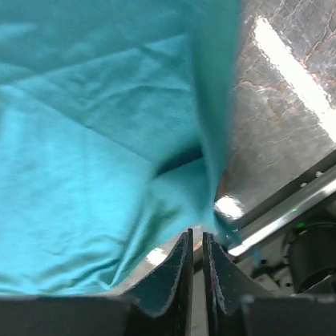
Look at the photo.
the cloth near (67,144) lateral displacement relative to the gripper = Left by 0.11 m.
the cloth near (67,144) approach depth from the gripper tips = 0.13 m.
